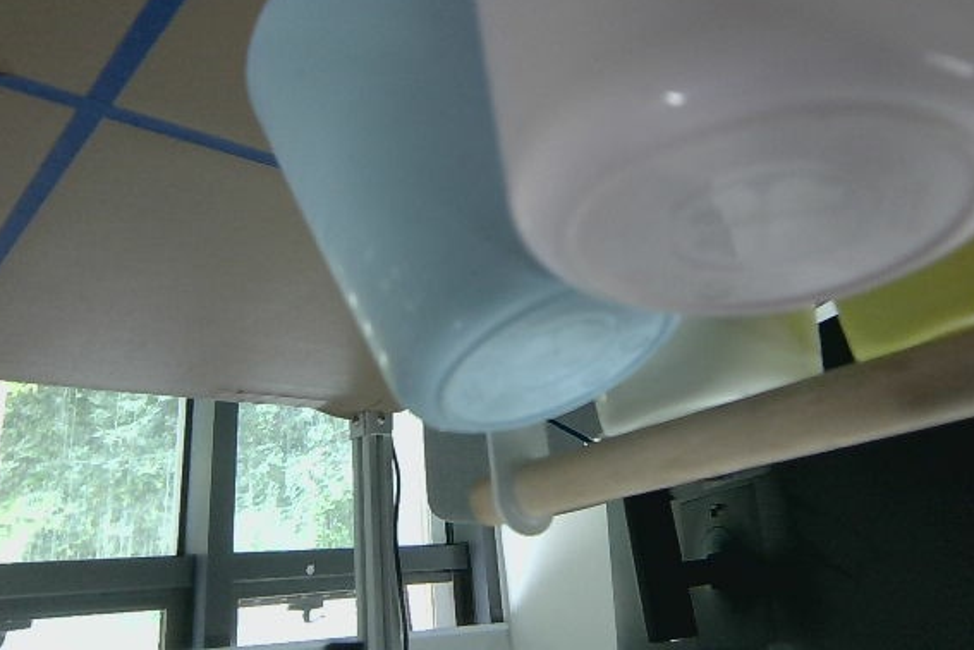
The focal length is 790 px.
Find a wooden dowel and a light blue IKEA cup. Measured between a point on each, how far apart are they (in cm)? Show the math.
Wooden dowel: at (962, 375), depth: about 12.4 cm
Light blue IKEA cup: at (366, 81), depth: about 13.7 cm
Offset across the image: about 10.7 cm
Depth offset = 13.7 - 12.4 = 1.3 cm
Total distance = sqrt(offset across the image^2 + depth offset^2) = sqrt(10.7^2 + 1.3^2) = 10.8 cm
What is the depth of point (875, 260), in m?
0.097
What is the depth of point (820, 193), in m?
0.085
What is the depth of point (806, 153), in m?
0.079
